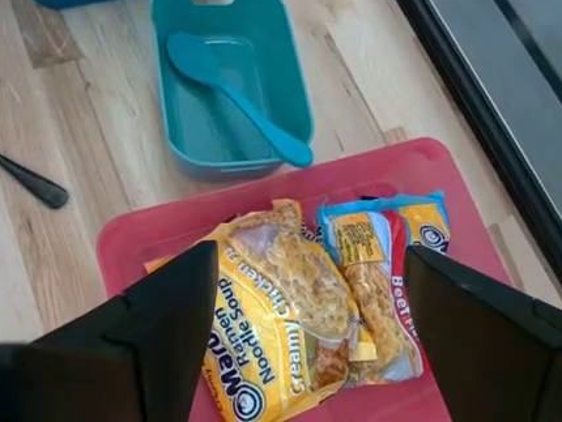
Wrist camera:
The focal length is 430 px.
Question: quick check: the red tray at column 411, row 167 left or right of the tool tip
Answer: right

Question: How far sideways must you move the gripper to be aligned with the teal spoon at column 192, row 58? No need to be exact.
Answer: left by 3 inches

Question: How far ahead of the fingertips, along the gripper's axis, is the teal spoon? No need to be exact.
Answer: 11 inches

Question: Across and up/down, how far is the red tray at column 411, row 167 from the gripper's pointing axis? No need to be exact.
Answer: right by 4 inches, down by 2 inches

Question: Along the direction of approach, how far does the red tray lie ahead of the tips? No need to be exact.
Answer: 9 inches

